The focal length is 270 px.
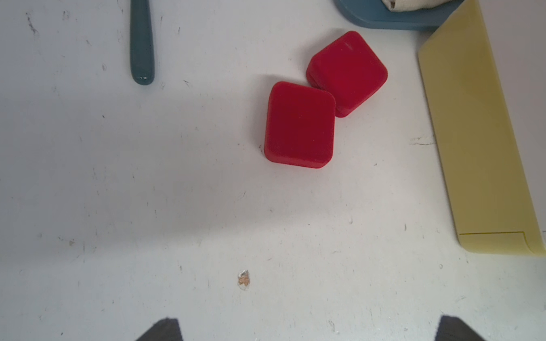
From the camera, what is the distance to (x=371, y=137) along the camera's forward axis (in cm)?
25.2

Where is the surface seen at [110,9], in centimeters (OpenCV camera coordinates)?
(-13.5, -12.7, 23.8)

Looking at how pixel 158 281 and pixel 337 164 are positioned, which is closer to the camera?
pixel 158 281

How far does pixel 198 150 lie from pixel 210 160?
1.3 centimetres

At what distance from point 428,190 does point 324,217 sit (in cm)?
11.0

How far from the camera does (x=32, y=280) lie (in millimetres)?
193

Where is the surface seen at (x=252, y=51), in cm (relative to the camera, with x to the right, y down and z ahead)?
(-1.7, -10.2, 25.1)

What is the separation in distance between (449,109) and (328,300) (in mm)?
195

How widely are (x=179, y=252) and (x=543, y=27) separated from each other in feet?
0.95

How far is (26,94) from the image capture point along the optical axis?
215mm

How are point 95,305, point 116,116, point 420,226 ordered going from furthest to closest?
point 420,226
point 116,116
point 95,305

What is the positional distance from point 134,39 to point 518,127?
0.30m

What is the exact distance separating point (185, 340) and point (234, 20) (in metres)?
0.25

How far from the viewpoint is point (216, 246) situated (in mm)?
213

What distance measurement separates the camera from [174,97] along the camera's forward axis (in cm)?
23.1

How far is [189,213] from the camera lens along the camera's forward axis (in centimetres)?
21.5

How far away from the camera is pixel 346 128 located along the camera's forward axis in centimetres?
25.0

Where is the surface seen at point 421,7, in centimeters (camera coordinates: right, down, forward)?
(15.9, -16.3, 27.6)

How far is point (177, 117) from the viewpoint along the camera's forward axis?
22.8 centimetres

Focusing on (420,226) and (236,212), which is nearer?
(236,212)

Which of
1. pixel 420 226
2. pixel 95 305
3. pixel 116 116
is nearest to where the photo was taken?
pixel 95 305

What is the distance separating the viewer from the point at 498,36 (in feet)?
0.63

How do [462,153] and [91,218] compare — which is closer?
[91,218]
